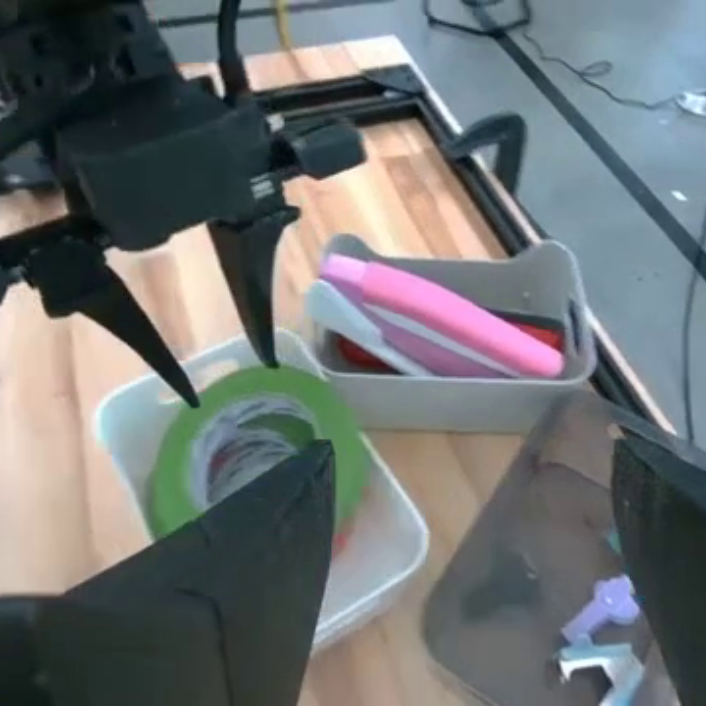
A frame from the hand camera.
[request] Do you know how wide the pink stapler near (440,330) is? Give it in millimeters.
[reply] 53
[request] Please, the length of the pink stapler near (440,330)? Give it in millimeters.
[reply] 154
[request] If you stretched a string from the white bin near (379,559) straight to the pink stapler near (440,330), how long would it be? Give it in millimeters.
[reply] 157
